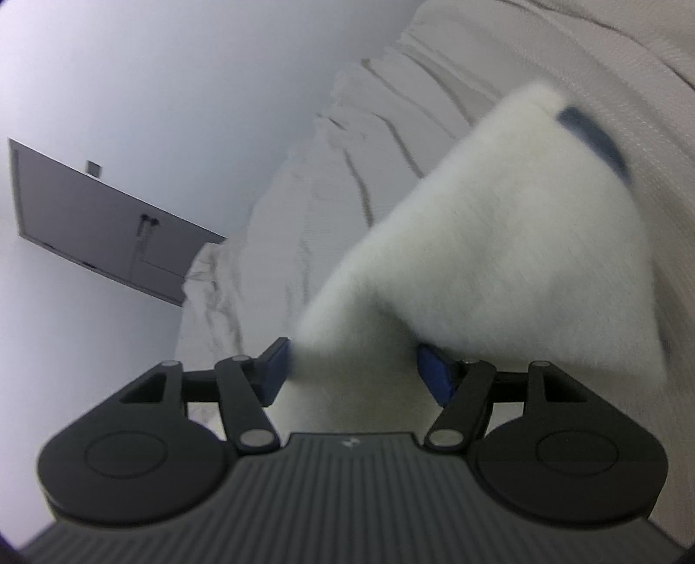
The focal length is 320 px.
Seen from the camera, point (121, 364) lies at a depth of 1.81m.
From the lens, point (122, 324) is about 1.92m away.
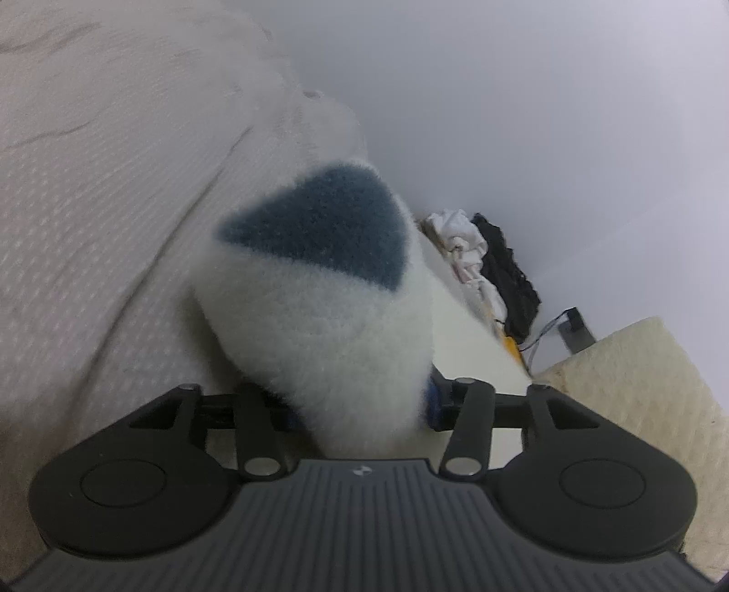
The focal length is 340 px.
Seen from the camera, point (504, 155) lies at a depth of 0.95m.
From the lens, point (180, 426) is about 0.07m away.
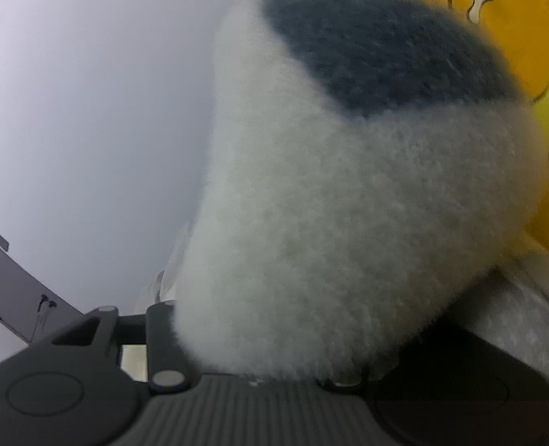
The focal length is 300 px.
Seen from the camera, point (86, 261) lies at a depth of 1.25m.
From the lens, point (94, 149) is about 0.94m away.
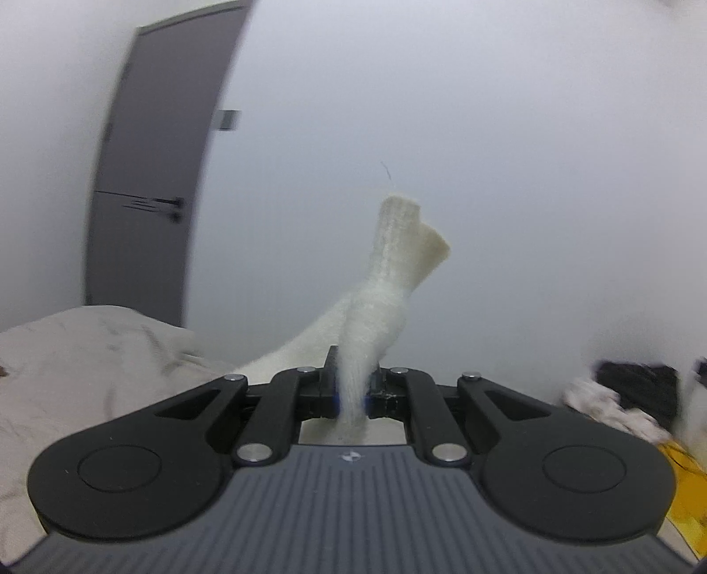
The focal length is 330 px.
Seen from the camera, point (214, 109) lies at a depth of 1.32m.
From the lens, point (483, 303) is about 1.07m away.
